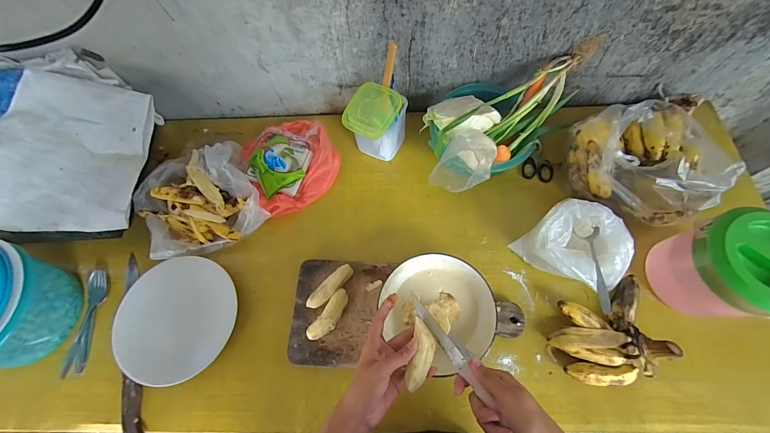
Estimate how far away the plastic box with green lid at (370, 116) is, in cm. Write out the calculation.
Edges: (392, 89), (361, 151)
True span: about 13.3 cm
Apparent span = sqrt((392 - 361)^2 + (151 - 89)^2) = 69 px
Focal length: about 330 px
Distance from the camera = focal length * true span / apparent span = 330 * 13.3 / 69 = 63.6 cm
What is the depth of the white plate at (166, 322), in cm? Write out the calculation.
Edges: (175, 257), (175, 385)
True span: about 21.1 cm
Apparent span = 385 - 257 = 128 px
Distance from the camera = focal length * true span / apparent span = 330 * 21.1 / 128 = 54.4 cm
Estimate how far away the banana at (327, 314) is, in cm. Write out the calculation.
Edges: (346, 291), (309, 339)
True span: about 9.7 cm
Apparent span = sqrt((346 - 309)^2 + (339 - 291)^2) = 61 px
Distance from the camera = focal length * true span / apparent span = 330 * 9.7 / 61 = 52.5 cm
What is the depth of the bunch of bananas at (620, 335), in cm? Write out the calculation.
Edges: (565, 300), (621, 385)
True span: about 15.3 cm
Apparent span = sqrt((621 - 565)^2 + (385 - 300)^2) = 102 px
Distance from the camera = focal length * true span / apparent span = 330 * 15.3 / 102 = 49.5 cm
